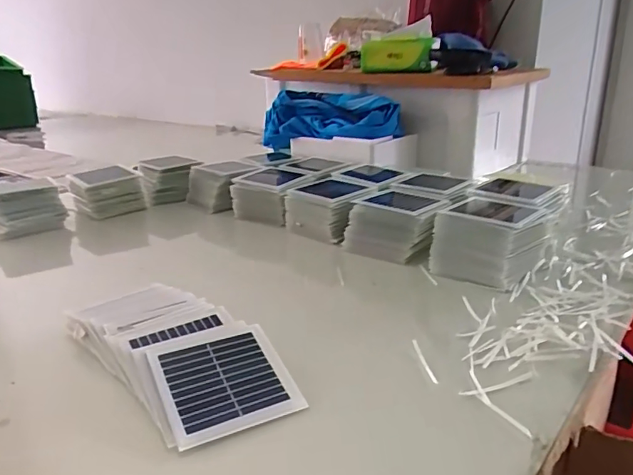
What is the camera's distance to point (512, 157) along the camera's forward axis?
115.5cm

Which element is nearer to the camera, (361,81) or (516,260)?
(516,260)

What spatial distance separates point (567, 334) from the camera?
46.2cm

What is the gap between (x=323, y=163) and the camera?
0.92 metres

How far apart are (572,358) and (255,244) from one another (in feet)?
1.69

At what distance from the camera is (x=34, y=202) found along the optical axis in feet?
2.55

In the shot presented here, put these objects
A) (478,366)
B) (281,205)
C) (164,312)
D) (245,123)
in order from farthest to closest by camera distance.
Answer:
(245,123) > (281,205) > (164,312) > (478,366)

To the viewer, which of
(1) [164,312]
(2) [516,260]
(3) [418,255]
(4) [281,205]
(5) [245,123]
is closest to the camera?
(1) [164,312]

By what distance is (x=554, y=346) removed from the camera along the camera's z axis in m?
0.45

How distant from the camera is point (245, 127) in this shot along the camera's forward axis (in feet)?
6.55

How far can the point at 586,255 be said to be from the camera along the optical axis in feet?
2.12

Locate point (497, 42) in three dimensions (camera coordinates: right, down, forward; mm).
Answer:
(444, -479, 1260)

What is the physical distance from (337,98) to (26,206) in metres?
0.59

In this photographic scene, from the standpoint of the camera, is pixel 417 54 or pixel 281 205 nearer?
pixel 281 205

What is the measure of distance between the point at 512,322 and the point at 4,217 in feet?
2.32

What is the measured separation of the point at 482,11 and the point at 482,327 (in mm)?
926

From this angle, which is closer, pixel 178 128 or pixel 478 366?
pixel 478 366

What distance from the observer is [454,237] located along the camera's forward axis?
58.4 cm

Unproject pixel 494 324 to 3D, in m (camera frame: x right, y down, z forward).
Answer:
(0.167, 0.081, 0.482)

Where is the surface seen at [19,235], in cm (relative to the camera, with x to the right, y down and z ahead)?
(-45.0, -0.4, 77.6)

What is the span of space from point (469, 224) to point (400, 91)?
51.8 cm

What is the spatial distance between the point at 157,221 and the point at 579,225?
2.328 feet

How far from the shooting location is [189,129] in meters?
2.13
